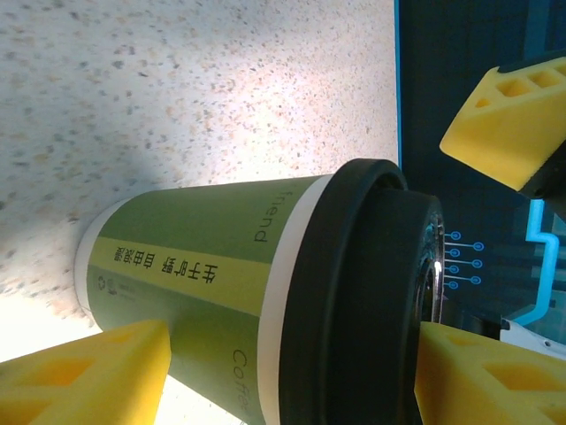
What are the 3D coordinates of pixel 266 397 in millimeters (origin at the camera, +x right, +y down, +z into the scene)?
(-3, 40, 73)

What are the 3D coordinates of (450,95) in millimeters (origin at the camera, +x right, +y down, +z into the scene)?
(276, -192, 563)

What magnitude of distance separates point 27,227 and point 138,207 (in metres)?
0.036

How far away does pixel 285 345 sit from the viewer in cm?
6.7

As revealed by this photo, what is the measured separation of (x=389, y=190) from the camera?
8.4cm

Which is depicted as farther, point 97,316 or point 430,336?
point 97,316

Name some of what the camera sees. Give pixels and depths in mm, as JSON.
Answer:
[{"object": "cup", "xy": [202, 266], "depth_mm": 88}]

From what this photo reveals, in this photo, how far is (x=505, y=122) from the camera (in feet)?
0.424

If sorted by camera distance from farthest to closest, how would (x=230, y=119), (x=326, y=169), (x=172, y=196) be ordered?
(x=326, y=169)
(x=230, y=119)
(x=172, y=196)

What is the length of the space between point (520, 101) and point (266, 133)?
0.492 feet

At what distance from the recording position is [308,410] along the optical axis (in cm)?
6.5

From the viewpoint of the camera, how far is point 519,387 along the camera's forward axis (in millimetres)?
69

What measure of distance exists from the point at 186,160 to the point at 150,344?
0.367 feet

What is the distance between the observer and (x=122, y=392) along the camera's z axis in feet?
0.227

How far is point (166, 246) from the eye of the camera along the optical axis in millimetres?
99

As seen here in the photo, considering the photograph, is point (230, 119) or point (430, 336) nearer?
point (430, 336)

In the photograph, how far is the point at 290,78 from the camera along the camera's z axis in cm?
25.9
